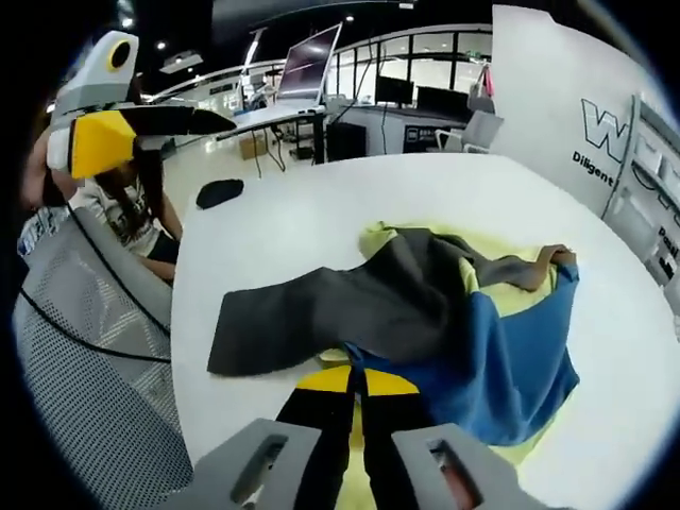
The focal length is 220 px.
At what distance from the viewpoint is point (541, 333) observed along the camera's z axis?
0.15m

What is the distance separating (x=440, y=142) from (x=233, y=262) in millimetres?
2263

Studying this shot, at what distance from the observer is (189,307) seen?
18.7 centimetres

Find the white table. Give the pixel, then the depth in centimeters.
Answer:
(308, 213), 31.1 centimeters

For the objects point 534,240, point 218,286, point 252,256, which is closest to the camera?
point 218,286

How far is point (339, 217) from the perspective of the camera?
0.30m

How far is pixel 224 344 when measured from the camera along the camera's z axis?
0.524 feet

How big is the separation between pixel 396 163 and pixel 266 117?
0.33m

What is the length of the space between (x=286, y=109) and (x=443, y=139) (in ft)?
6.43

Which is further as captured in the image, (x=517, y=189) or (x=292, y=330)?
(x=517, y=189)

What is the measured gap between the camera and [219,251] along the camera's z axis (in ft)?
0.82

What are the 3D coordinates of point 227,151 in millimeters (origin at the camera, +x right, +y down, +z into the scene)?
(-2503, -2299, 3555)

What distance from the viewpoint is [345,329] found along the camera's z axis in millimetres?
161

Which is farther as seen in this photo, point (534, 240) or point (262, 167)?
point (262, 167)

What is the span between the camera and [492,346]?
134mm

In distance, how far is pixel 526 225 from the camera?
0.32 m

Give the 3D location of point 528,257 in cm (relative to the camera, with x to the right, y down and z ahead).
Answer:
(22.9, -1.1, 22.7)

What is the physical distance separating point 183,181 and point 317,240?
12.443 ft
